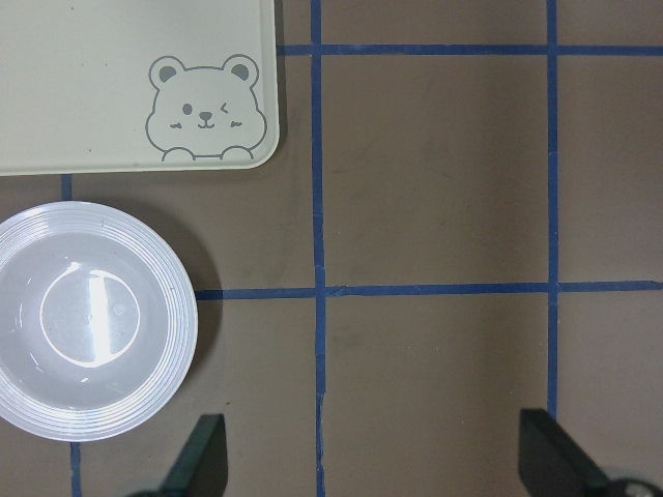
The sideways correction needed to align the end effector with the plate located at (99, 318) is 240 mm left.
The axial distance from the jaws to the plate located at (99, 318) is 304 mm.
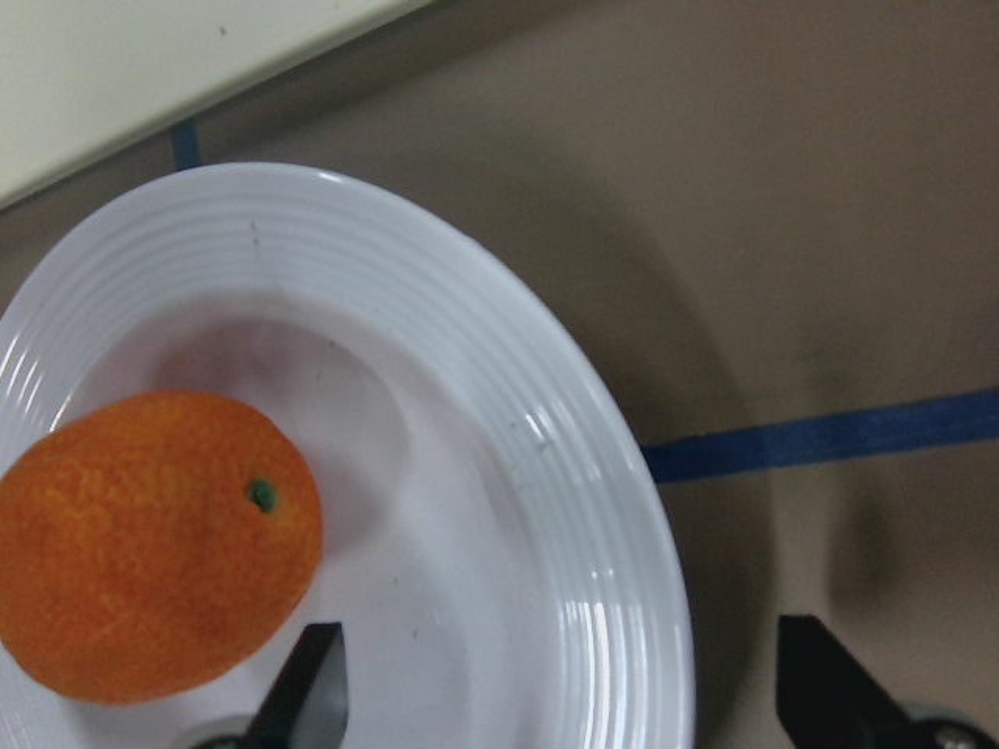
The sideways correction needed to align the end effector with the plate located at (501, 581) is 12 mm left.
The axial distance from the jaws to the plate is 14 mm.
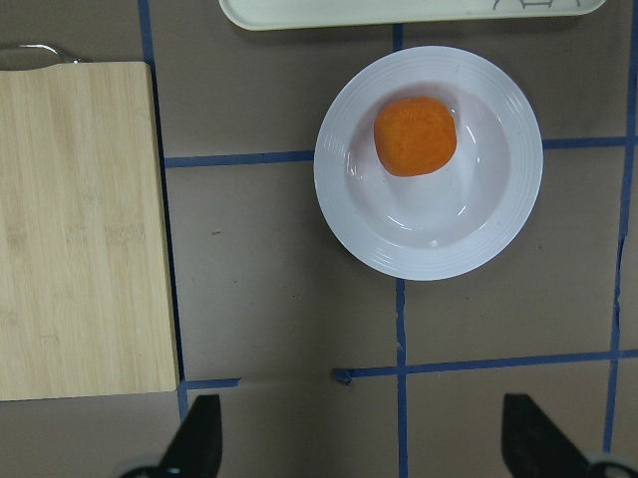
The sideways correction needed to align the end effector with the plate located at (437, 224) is 104 mm right.
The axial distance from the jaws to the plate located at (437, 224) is 322 mm.
